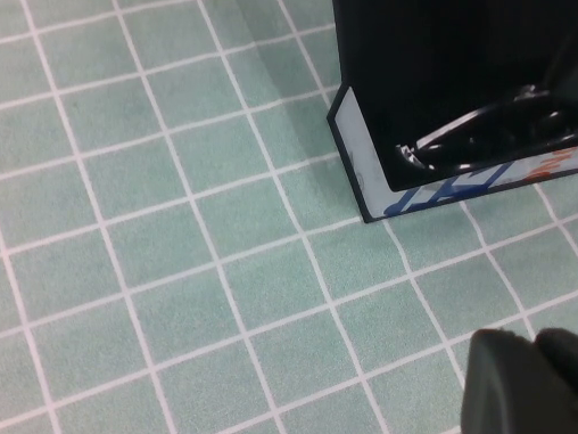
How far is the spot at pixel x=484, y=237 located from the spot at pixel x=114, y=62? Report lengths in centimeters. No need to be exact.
My estimate is 23 centimeters.
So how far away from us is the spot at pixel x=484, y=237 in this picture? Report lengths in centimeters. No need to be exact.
Estimated at 38 centimeters.
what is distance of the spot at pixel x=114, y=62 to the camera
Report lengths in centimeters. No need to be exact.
I'd estimate 39 centimeters.
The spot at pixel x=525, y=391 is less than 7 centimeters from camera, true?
No
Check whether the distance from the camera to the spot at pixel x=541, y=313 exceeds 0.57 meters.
No
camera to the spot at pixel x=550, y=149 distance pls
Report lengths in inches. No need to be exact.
The camera is 14 inches from the spot at pixel x=550, y=149.
